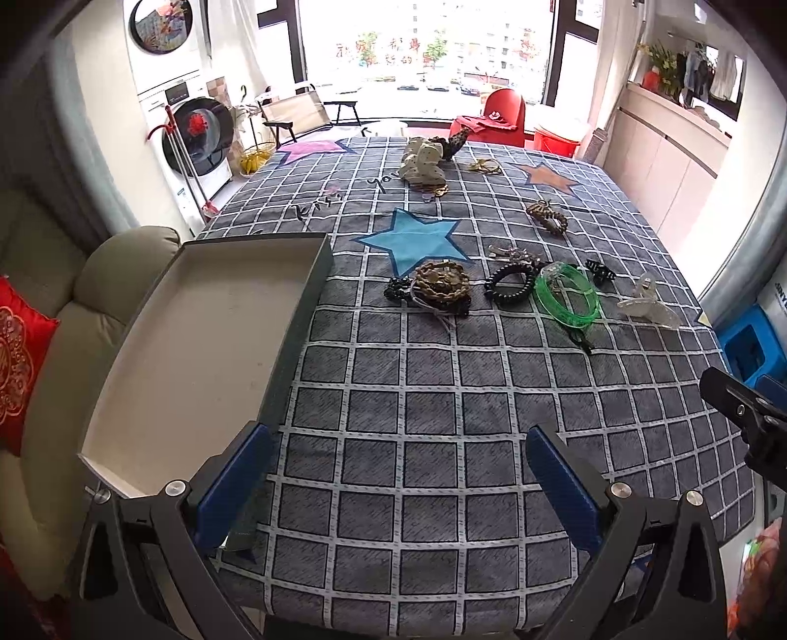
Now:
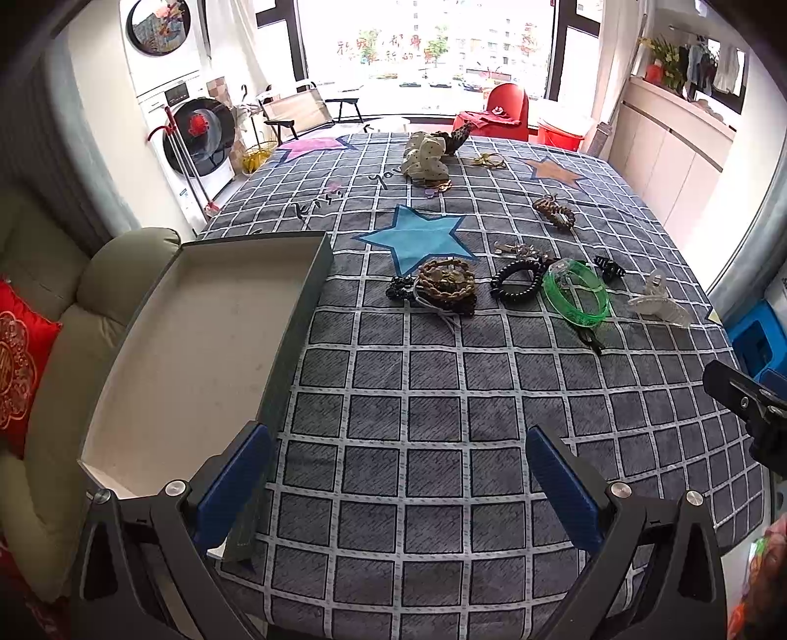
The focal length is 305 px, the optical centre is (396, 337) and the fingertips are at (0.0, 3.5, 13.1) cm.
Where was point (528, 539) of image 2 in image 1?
[520, 529]
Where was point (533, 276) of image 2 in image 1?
[525, 279]
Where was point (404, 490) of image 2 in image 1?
[401, 481]
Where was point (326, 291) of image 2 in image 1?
[326, 291]
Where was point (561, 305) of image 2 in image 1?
[553, 307]
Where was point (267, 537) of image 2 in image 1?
[268, 528]
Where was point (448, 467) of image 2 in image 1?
[444, 459]
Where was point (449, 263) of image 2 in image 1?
[445, 265]
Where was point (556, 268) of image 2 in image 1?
[547, 271]
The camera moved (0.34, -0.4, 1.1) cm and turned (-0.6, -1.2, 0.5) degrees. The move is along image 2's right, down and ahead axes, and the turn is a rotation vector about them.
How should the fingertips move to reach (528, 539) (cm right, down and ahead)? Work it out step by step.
Match in image 1: (520, 529)
Lens distortion: too large to triangulate
Depth: about 15.7 cm
Right of the camera: about 8.8 cm
Down from the camera: about 13.5 cm
From the fingertips = (right, down, depth) - fingertips = (8.8, 13.5, 15.7) - (0.0, 3.5, 13.1) = (8.8, 10.0, 2.6) cm
Between the fingers? no
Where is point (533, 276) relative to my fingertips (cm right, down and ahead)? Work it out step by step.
Match in image 1: (525, 279)
Lens distortion: small
Corrected for the turn = (525, 279) rotated by (0.6, 1.2, -0.5) degrees = (532, 274)
Shift in y = 274 - 276 = -2 px, too small to triangulate
Depth: about 27.9 cm
Right of the camera: about 13.7 cm
Down from the camera: about -6.1 cm
From the fingertips = (right, down, depth) - fingertips = (13.7, -6.1, 27.9) - (0.0, 3.5, 13.1) = (13.7, -9.6, 14.8) cm
Between the fingers? no
